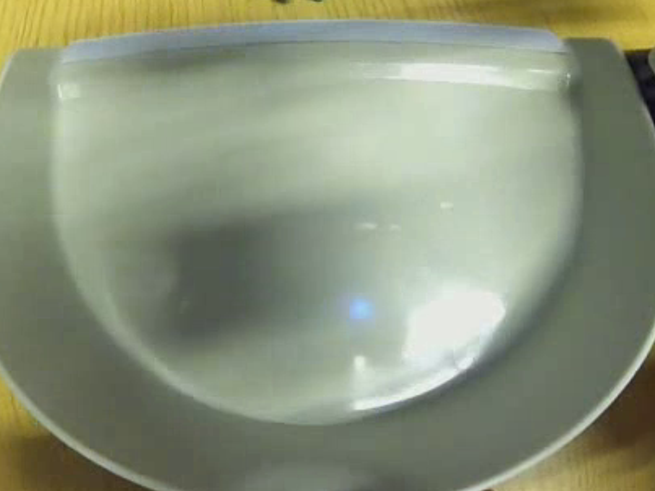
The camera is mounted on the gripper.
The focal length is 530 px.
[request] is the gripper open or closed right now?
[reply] Can't tell, since no gripper fingers are clearly visible in this frame.
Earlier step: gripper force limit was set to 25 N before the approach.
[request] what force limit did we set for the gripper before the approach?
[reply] 25 N
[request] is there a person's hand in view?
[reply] No, no hand visible.
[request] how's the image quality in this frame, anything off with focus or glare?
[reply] It's a bit soft and blurry, with bright glare on the shiny surface toward the lower right.
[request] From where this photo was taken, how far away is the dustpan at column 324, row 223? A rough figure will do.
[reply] 15 centimeters
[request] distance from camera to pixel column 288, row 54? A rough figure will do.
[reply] 15 centimeters
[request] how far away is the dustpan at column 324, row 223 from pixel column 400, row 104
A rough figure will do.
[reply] 5 centimeters
